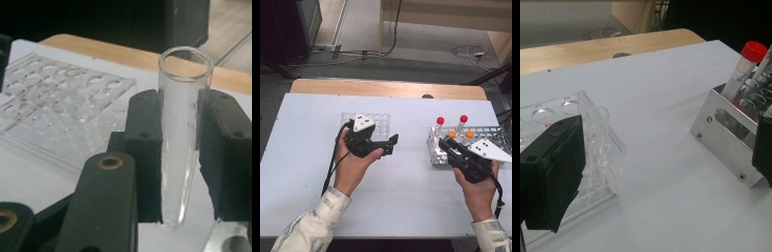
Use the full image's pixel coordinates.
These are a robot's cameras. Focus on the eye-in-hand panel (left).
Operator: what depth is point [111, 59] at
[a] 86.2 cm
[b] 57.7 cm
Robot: b
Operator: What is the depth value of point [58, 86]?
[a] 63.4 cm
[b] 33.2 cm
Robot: b
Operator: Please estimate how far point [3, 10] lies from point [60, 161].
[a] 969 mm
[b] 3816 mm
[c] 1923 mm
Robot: a
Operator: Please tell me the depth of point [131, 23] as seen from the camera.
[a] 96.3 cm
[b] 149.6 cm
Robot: b
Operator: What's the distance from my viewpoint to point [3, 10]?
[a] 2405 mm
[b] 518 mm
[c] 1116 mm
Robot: c
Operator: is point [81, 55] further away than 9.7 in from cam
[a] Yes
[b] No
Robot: a
